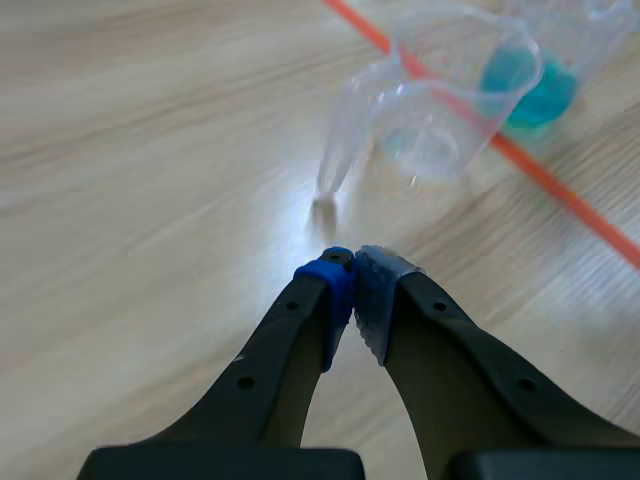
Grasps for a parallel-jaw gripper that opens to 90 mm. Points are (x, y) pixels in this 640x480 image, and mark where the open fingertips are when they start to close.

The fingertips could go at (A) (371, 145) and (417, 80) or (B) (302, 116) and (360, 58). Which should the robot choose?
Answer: A

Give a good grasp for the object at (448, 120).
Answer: [[366, 94], [492, 150]]

